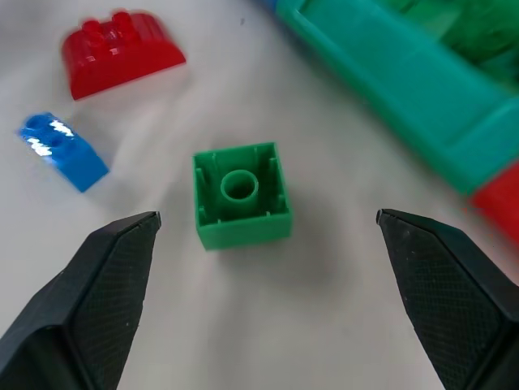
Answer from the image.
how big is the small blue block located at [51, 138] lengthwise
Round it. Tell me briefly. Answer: Roughly 4 cm.
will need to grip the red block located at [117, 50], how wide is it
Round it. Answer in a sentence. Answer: That'd be about 3 cm.
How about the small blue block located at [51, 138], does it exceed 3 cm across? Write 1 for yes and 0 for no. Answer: 0
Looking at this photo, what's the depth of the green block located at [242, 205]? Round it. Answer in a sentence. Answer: The depth is 11 cm.
